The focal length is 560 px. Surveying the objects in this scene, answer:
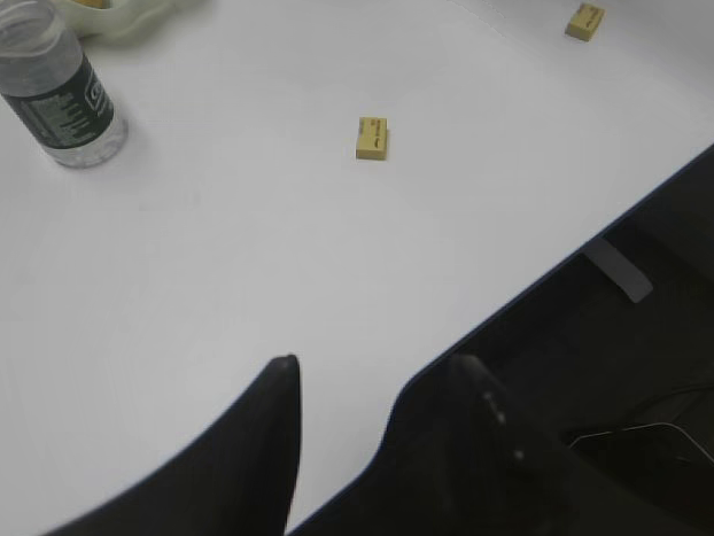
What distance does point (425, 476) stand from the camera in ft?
3.06

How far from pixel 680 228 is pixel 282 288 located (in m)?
0.95

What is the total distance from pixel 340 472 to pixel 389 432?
35 mm

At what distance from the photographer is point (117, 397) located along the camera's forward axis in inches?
13.35

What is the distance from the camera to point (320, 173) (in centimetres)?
41.4

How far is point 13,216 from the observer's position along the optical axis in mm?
404

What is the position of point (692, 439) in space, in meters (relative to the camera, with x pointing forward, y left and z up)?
(0.967, -0.565, -0.287)

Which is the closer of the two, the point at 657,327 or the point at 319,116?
the point at 319,116

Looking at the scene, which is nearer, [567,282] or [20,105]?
[20,105]

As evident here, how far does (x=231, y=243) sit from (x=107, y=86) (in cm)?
19.3

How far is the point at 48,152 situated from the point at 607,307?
983 millimetres

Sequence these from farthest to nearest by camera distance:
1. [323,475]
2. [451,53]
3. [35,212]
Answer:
1. [451,53]
2. [35,212]
3. [323,475]

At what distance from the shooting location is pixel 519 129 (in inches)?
16.87

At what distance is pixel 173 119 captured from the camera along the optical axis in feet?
1.46

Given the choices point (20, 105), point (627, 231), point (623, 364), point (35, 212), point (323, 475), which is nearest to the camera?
point (323, 475)

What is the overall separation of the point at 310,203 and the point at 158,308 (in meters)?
0.12

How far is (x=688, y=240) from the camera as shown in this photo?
1062mm

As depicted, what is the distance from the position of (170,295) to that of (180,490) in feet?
1.03

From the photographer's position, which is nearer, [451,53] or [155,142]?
[155,142]

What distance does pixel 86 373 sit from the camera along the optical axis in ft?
1.14

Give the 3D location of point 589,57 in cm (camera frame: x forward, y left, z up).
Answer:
(46.3, -19.2, 17.3)

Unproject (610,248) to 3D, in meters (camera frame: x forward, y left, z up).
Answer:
(1.097, -0.490, 0.038)

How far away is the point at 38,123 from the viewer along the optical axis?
1.228ft
